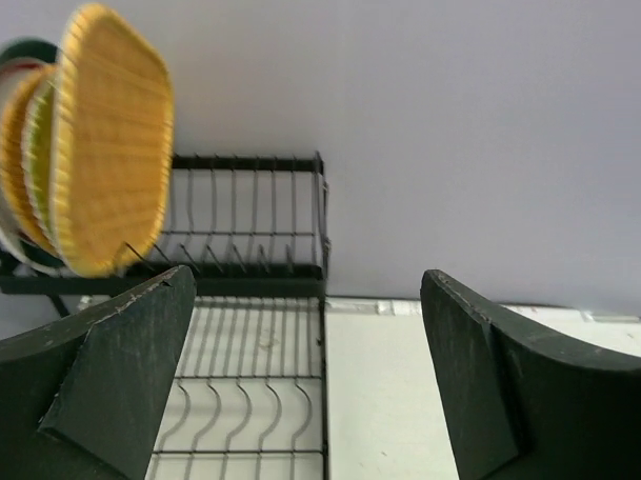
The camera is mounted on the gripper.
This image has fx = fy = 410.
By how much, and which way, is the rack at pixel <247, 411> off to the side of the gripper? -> Best guess: 7.8 cm left.
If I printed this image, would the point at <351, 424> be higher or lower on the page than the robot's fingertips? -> The point at <351, 424> is lower in the image.
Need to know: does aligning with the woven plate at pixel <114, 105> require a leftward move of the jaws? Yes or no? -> Yes.
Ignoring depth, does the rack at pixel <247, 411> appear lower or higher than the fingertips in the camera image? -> In the camera image, the rack at pixel <247, 411> appears lower than the fingertips.
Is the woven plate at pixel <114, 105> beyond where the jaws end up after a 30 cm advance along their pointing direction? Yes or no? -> No.
